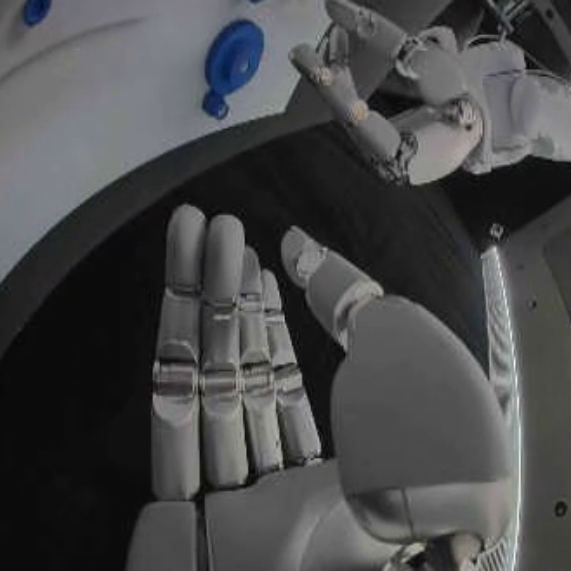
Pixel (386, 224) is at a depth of 1233 mm.
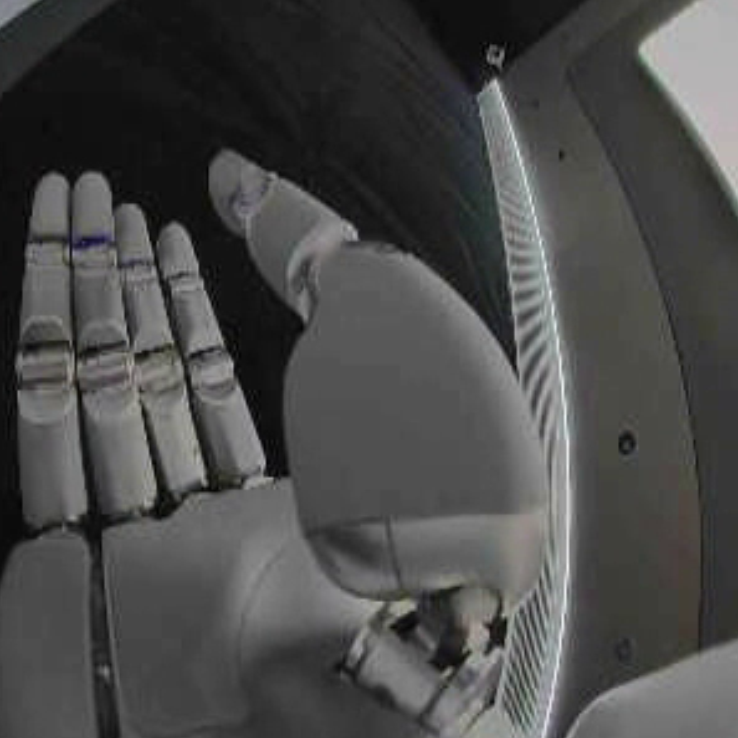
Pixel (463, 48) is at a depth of 2252 mm.
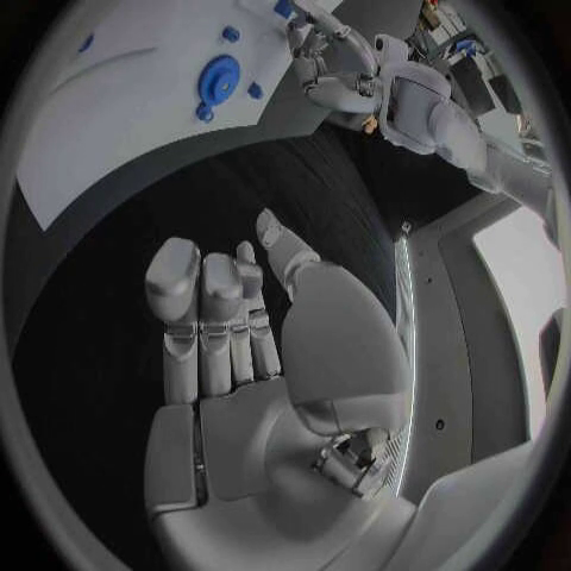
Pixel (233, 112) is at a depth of 211 mm.
